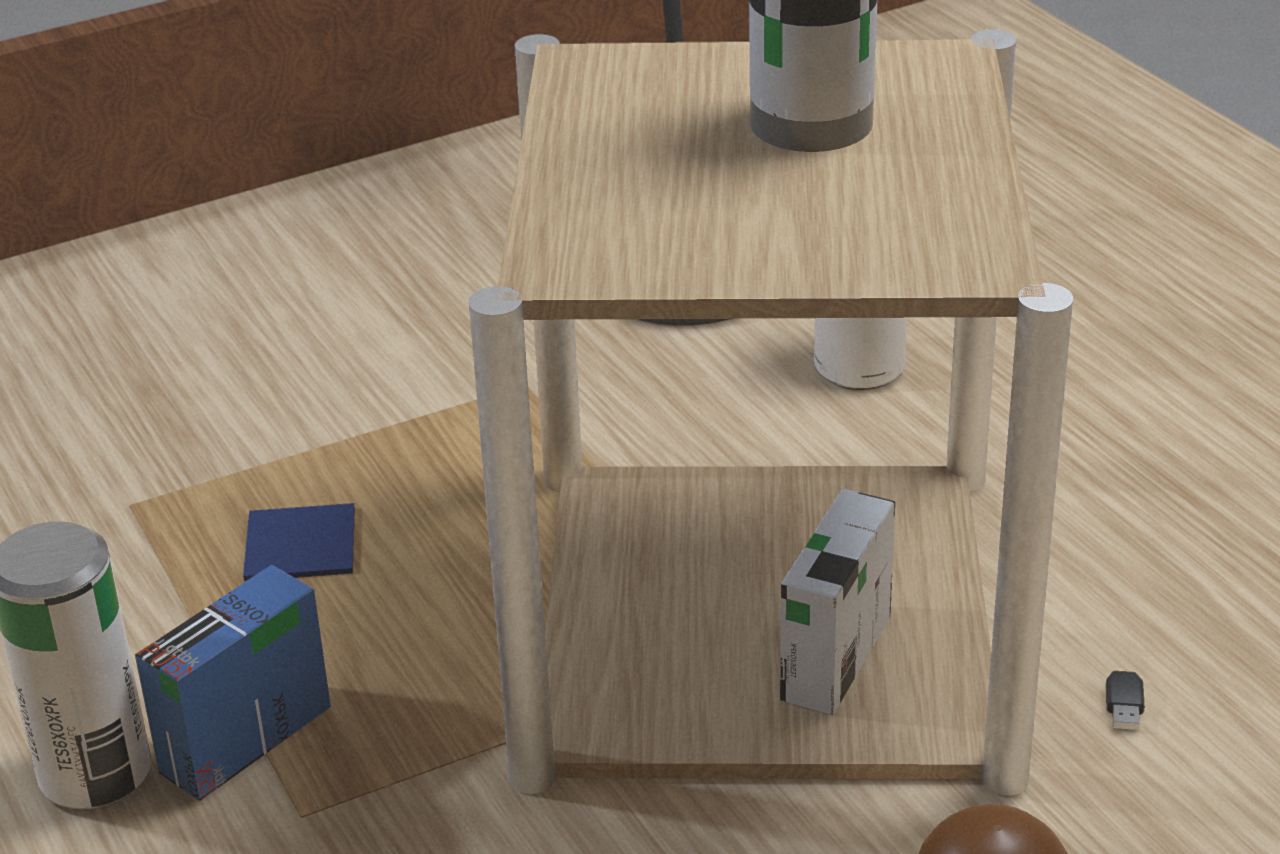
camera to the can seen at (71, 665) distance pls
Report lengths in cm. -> 101.9 cm
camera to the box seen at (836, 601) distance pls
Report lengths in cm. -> 105.4 cm
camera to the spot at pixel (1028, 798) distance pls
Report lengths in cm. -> 106.1 cm
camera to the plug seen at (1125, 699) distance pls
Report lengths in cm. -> 110.2 cm
